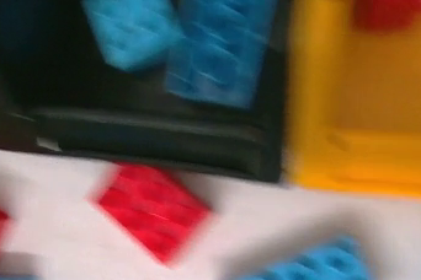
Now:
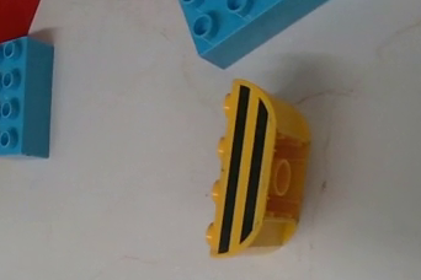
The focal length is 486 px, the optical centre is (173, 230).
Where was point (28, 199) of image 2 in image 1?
out of view
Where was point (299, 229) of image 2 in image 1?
out of view
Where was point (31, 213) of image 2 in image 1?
out of view
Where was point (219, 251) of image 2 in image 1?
out of view
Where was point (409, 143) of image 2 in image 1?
out of view
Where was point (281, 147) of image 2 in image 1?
out of view
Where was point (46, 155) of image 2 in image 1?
out of view
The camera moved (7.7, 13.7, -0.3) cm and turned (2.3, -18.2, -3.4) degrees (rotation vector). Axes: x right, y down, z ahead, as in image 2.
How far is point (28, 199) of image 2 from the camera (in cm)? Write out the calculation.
Match in image 1: out of view, so can't triangulate
Depth ≈ 28.4 cm
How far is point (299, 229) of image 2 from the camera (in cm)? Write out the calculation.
Match in image 1: out of view, so can't triangulate
Depth ≈ 18.6 cm
